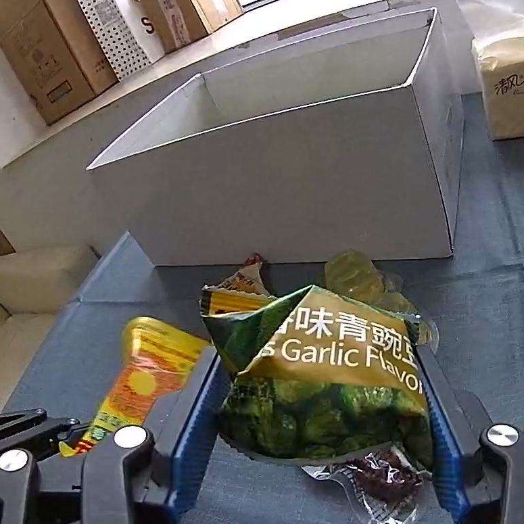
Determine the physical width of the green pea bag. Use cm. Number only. 4.5
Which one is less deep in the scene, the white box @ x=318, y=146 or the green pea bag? green pea bag
